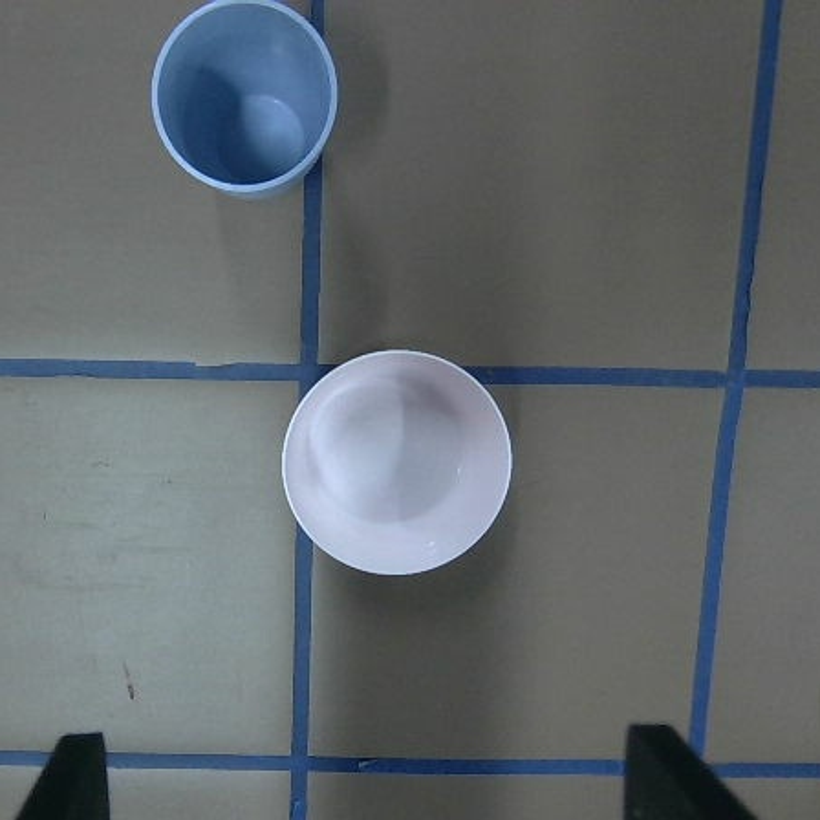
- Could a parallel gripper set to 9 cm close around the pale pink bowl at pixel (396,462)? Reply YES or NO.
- NO
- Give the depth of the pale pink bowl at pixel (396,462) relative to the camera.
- around 48 cm
